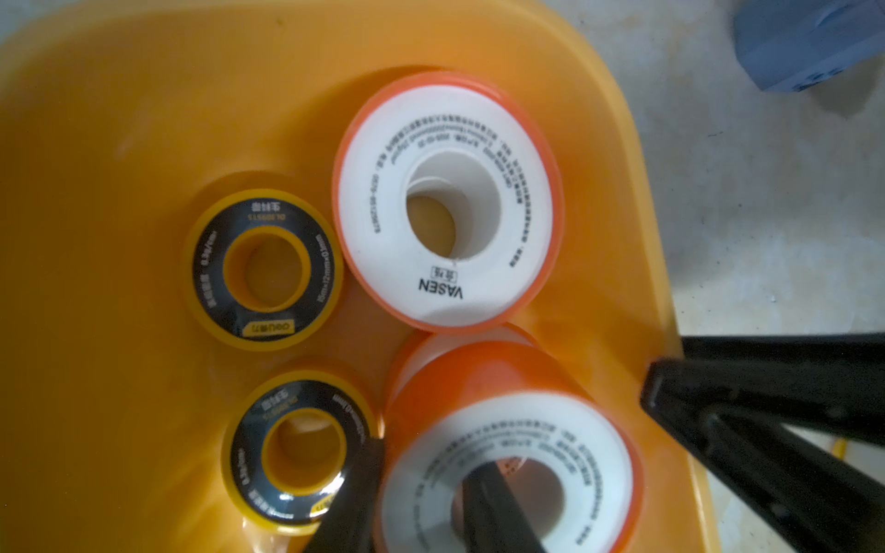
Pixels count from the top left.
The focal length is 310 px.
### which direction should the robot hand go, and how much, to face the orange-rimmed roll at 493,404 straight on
Right by 1 cm, up by 3 cm

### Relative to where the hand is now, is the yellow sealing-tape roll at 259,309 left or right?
Left

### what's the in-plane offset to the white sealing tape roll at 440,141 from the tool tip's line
Right by 0 cm, up by 8 cm

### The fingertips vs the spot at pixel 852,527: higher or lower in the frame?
Higher

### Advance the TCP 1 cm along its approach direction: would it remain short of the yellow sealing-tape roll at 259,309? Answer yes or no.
Yes

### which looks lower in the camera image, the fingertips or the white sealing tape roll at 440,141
The fingertips

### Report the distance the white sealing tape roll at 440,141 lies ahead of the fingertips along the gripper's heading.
About 4 cm

